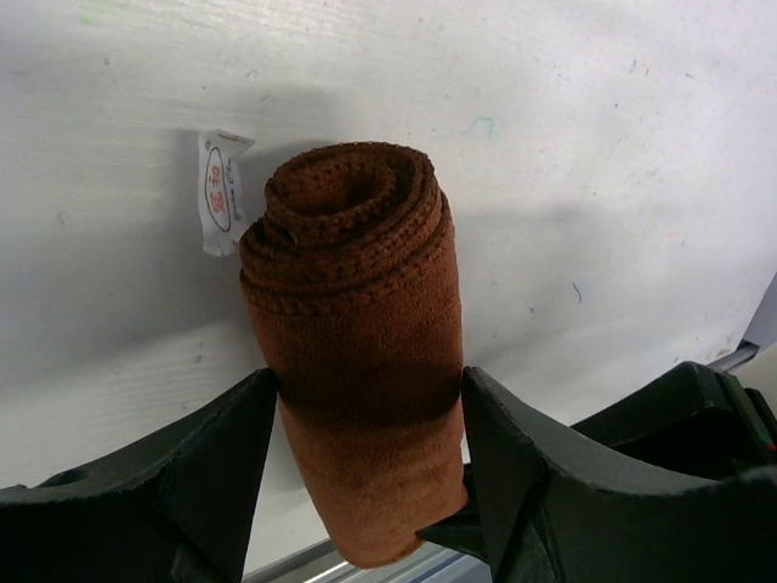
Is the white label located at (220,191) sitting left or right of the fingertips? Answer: left
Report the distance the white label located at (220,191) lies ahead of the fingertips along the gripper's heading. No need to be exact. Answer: 0.04 m
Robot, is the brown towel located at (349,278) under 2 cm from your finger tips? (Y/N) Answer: N
